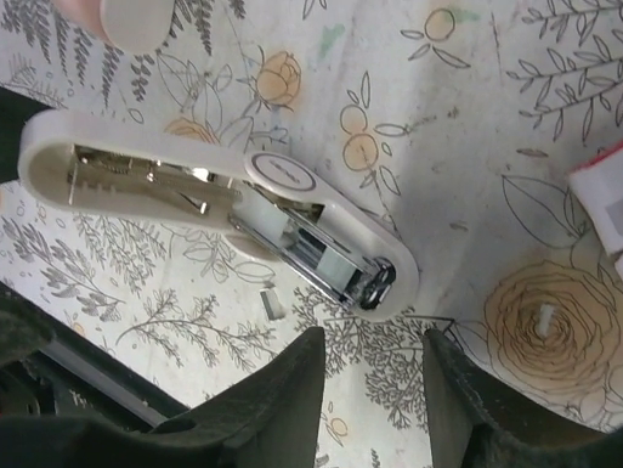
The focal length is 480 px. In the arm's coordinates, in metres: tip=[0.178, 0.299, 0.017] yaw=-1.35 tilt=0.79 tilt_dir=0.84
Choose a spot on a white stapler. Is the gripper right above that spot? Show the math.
White stapler: pixel (84, 162)
Where the gripper would land: (392, 330)
Error right in the image ≈ -0.054 m
Error up in the image ≈ 0.056 m
Image right, in the arm's axes = (cos(yaw), sin(yaw)) = (cos(-1.35), sin(-1.35)) = (0.219, -0.976)
Image up, in the arm's axes = (-sin(yaw), cos(yaw)) = (0.976, 0.219)
Move = error right × image right + error up × image up = -0.054 × (0.219, -0.976) + 0.056 × (0.976, 0.219) = (0.043, 0.065) m
New position = tip + move = (0.178, 0.299) + (0.043, 0.065) = (0.221, 0.364) m
Length of the move = √(0.043² + 0.065²) = 0.078 m
Lined up (within 0.02 m)? 0.078 ≥ 0.02, so no
